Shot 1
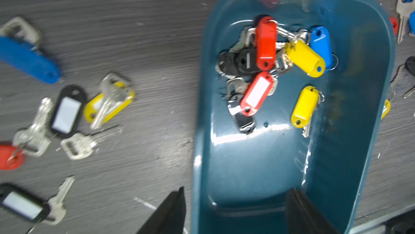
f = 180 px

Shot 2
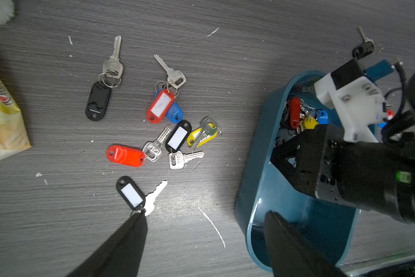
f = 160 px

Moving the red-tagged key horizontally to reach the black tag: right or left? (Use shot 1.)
left
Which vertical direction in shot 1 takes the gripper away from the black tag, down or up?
down
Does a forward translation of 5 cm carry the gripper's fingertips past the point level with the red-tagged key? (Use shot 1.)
nope
